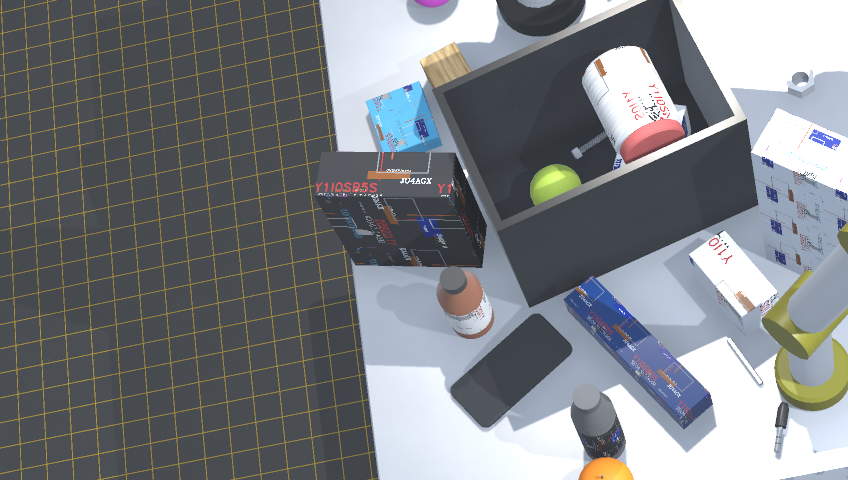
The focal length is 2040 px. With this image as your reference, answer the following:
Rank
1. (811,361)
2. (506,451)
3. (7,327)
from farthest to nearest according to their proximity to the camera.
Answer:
1. (7,327)
2. (506,451)
3. (811,361)

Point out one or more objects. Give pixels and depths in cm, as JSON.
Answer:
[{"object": "bottle", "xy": [597, 423], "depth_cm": 223.5}, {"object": "jar", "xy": [632, 102], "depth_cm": 227.2}]

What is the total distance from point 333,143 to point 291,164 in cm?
7.7

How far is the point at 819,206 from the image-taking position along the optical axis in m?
2.176

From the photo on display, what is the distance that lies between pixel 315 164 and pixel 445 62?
83.4 cm

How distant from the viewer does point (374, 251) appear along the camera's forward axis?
2.464m

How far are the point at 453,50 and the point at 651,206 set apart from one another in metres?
0.370

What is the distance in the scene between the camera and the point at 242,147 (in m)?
3.392

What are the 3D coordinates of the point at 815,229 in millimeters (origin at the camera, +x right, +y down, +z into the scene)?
(429, -11, 2238)

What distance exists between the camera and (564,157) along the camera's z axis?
2509 millimetres

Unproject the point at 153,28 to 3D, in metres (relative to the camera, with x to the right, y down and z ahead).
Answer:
(-0.467, -0.365, 3.529)

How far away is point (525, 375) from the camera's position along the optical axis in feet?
7.861

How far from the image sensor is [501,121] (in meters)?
2.434

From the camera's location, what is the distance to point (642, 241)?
240.0 centimetres

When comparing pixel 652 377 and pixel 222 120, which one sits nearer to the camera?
pixel 652 377

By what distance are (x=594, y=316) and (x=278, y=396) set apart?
0.933 meters

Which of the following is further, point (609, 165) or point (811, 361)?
point (609, 165)

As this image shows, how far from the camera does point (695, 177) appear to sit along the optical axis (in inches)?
90.97
